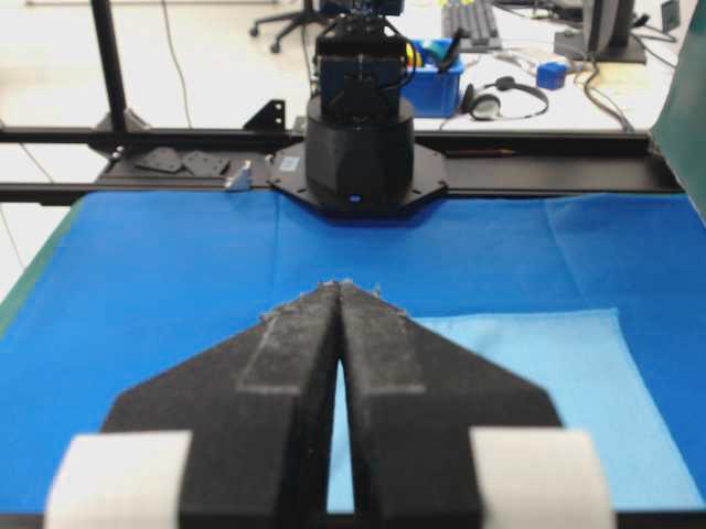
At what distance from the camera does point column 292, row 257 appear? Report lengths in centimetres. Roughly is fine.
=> 68 cm
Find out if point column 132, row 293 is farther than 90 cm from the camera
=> no
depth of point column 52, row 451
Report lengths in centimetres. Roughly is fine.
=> 49 cm
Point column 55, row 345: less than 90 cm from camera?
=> yes
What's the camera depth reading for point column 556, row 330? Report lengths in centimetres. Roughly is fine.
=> 58 cm
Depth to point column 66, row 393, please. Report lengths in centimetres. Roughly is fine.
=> 53 cm
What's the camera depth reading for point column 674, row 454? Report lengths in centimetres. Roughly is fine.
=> 47 cm
